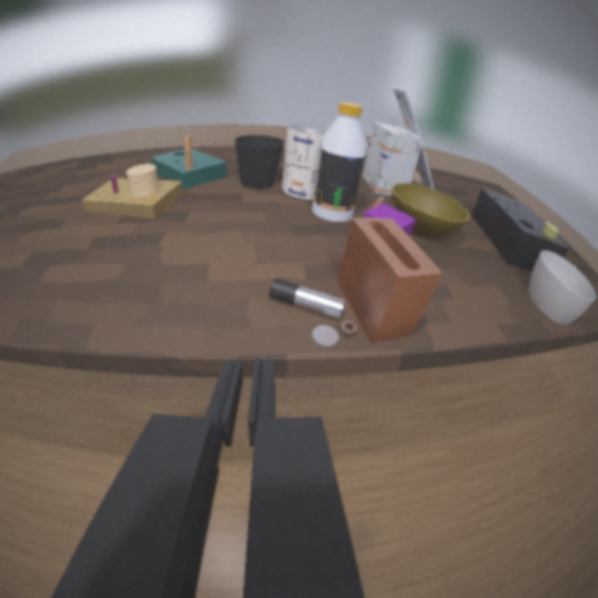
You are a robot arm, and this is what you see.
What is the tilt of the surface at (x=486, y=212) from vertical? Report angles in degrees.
0
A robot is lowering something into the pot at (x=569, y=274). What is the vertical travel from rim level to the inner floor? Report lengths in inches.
2
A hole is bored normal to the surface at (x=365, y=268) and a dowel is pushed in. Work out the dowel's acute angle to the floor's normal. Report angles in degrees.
90
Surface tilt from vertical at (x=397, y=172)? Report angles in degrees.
0
